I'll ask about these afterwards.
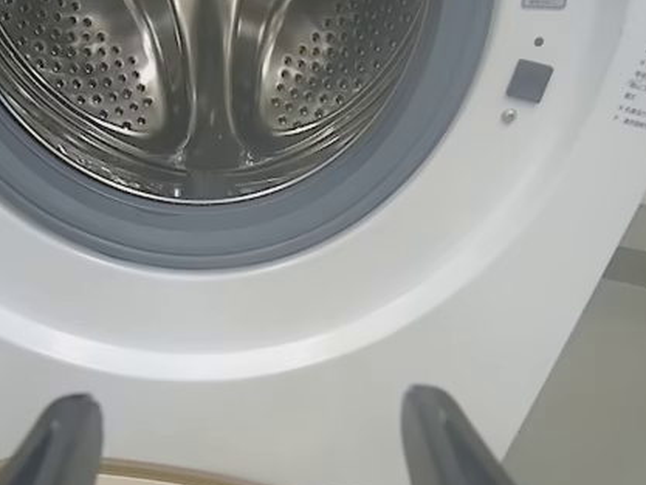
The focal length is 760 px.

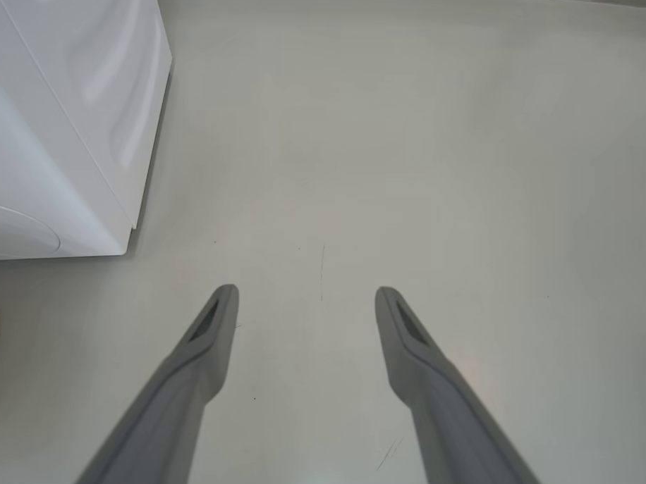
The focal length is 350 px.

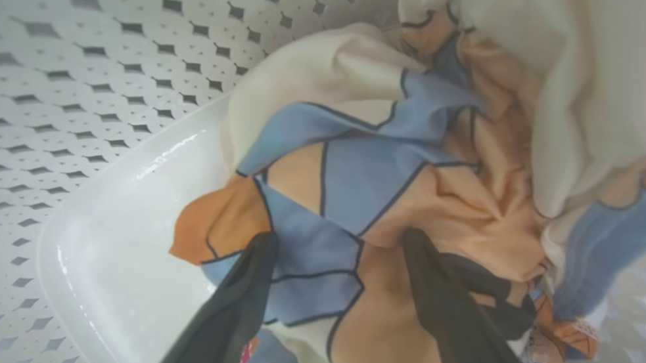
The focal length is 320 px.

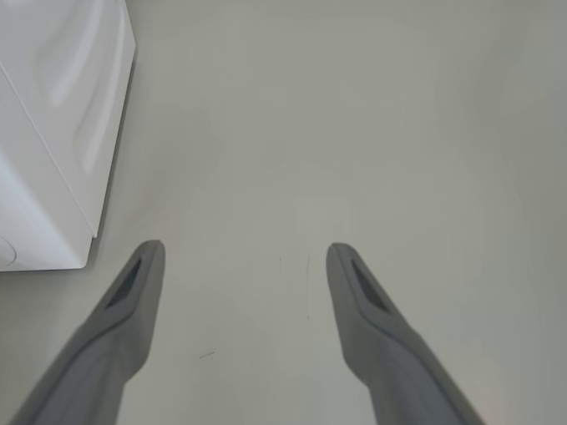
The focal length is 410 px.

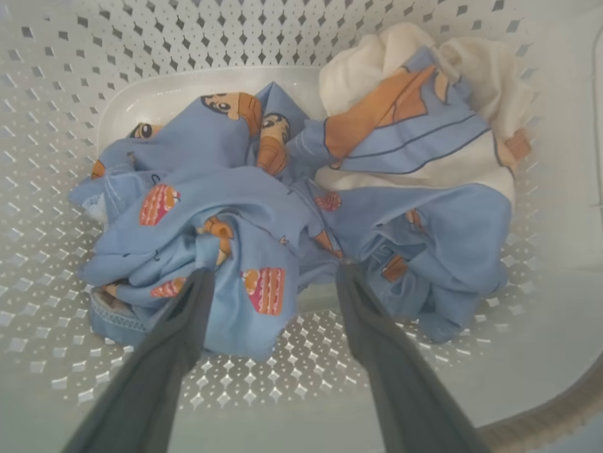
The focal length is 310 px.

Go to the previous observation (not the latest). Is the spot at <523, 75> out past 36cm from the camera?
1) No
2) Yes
2

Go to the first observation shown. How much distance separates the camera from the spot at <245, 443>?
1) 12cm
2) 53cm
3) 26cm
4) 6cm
2

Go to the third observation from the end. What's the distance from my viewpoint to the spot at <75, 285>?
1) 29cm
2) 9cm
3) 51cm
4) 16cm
4

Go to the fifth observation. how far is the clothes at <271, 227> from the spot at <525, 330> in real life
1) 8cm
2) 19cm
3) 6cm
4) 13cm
4

